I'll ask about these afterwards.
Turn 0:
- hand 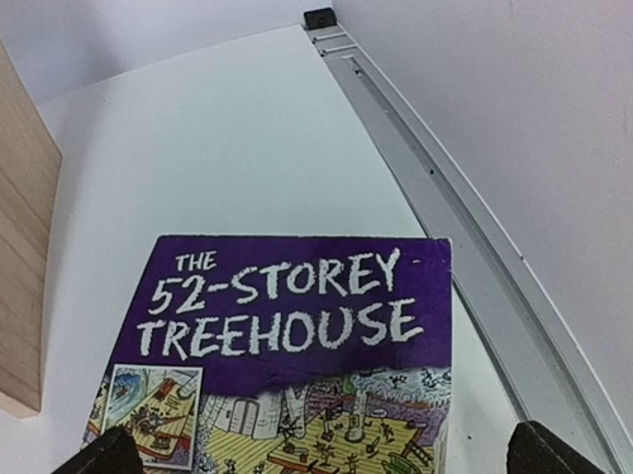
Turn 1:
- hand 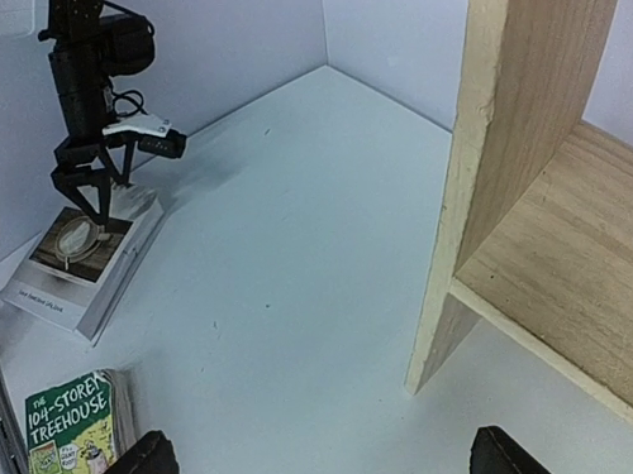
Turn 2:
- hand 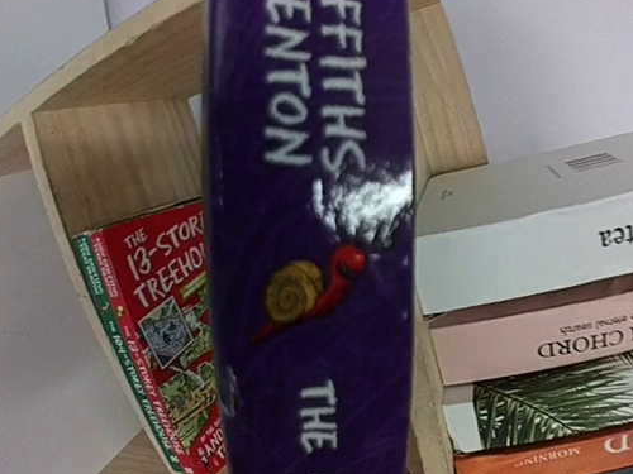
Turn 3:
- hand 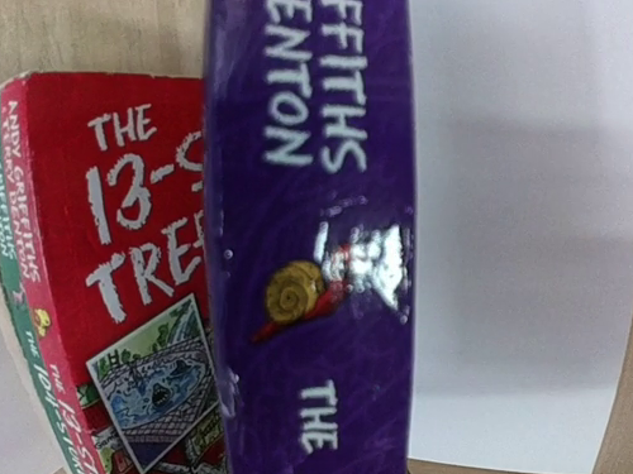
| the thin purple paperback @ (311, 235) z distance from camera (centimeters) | 5 |
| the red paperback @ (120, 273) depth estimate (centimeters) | 10 |
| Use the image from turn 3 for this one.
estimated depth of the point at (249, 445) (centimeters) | 5 |
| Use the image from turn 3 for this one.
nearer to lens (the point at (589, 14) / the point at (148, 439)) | point at (148, 439) |
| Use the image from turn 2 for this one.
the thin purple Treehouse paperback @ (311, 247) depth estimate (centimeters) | 5 |
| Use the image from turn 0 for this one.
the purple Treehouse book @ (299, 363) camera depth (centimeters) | 15 |
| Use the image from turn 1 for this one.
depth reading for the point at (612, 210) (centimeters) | 24 |
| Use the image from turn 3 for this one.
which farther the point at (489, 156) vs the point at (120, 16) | point at (489, 156) |
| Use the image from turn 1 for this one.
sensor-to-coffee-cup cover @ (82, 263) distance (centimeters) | 48 |
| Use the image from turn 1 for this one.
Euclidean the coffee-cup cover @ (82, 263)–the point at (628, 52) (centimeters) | 67 |
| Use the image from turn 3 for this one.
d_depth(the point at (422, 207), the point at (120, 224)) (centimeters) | 31 |
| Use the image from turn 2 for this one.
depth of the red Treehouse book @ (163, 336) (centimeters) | 28 |
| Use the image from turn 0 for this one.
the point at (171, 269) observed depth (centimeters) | 18 |
